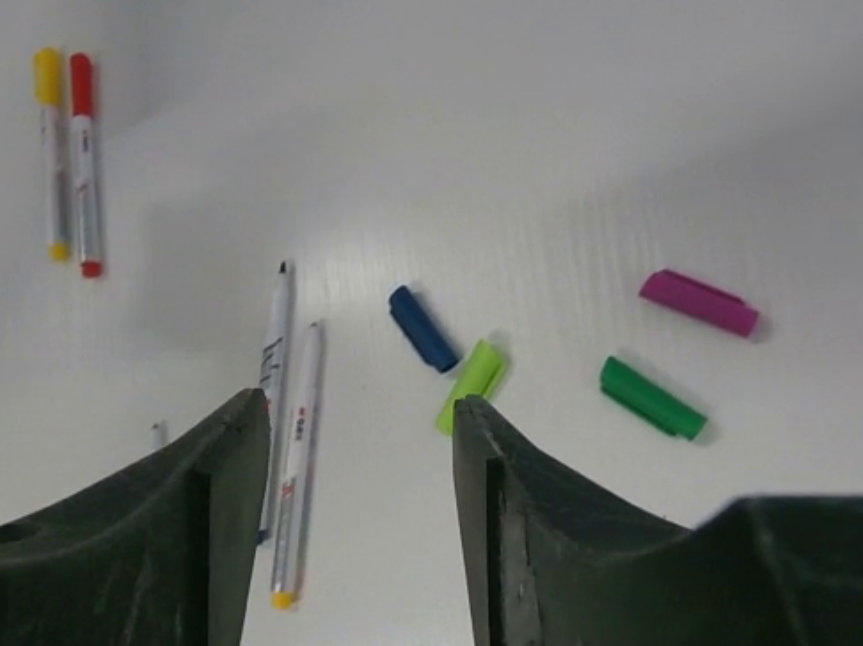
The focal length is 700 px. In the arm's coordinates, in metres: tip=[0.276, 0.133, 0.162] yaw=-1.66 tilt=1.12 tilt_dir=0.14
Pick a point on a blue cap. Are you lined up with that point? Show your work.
Blue cap: pixel (416, 323)
Going straight down, the gripper lands at: (540, 427)
Error right in the image ≈ -0.050 m
Error up in the image ≈ 0.045 m
Image right, in the arm's axes = (cos(yaw), sin(yaw)) = (cos(-1.66), sin(-1.66)) = (-0.089, -0.996)
Image up, in the arm's axes = (-sin(yaw), cos(yaw)) = (0.996, -0.089)
Move = error right × image right + error up × image up = -0.050 × (-0.089, -0.996) + 0.045 × (0.996, -0.089) = (0.049, 0.046) m
Goal = tip + move = (0.276, 0.133) + (0.049, 0.046) = (0.325, 0.179) m
Distance to move = √(0.049² + 0.046²) = 0.067 m
Lined up (within 0.02 m)? 0.067 ≥ 0.02, so no
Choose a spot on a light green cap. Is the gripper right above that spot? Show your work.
Light green cap: pixel (483, 371)
Going straight down, the gripper lands at: (540, 427)
Error right in the image ≈ -0.021 m
Error up in the image ≈ 0.022 m
Image right, in the arm's axes = (cos(yaw), sin(yaw)) = (cos(-1.66), sin(-1.66)) = (-0.089, -0.996)
Image up, in the arm's axes = (-sin(yaw), cos(yaw)) = (0.996, -0.089)
Move = error right × image right + error up × image up = -0.021 × (-0.089, -0.996) + 0.022 × (0.996, -0.089) = (0.024, 0.019) m
Goal = tip + move = (0.276, 0.133) + (0.024, 0.019) = (0.300, 0.152) m
Distance to move = √(0.024² + 0.019²) = 0.031 m
Lined up (within 0.02 m)? 0.031 ≥ 0.02, so no
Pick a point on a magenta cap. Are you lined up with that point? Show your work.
Magenta cap: pixel (668, 288)
Going straight down, the gripper lands at: (540, 427)
Error right in the image ≈ 0.053 m
Error up in the image ≈ 0.051 m
Image right, in the arm's axes = (cos(yaw), sin(yaw)) = (cos(-1.66), sin(-1.66)) = (-0.089, -0.996)
Image up, in the arm's axes = (-sin(yaw), cos(yaw)) = (0.996, -0.089)
Move = error right × image right + error up × image up = 0.053 × (-0.089, -0.996) + 0.051 × (0.996, -0.089) = (0.046, -0.057) m
Goal = tip + move = (0.276, 0.133) + (0.046, -0.057) = (0.322, 0.076) m
Distance to move = √(0.046² + (-0.057)²) = 0.073 m
Lined up (within 0.02 m)? 0.073 ≥ 0.02, so no
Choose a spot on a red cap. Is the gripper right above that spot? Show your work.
Red cap: pixel (80, 63)
Going straight down, the gripper lands at: (540, 427)
Error right in the image ≈ -0.269 m
Error up in the image ≈ 0.222 m
Image right, in the arm's axes = (cos(yaw), sin(yaw)) = (cos(-1.66), sin(-1.66)) = (-0.089, -0.996)
Image up, in the arm's axes = (-sin(yaw), cos(yaw)) = (0.996, -0.089)
Move = error right × image right + error up × image up = -0.269 × (-0.089, -0.996) + 0.222 × (0.996, -0.089) = (0.245, 0.248) m
Goal = tip + move = (0.276, 0.133) + (0.245, 0.248) = (0.521, 0.381) m
Distance to move = √(0.245² + 0.248²) = 0.349 m
Lined up (within 0.02 m)? 0.349 ≥ 0.02, so no
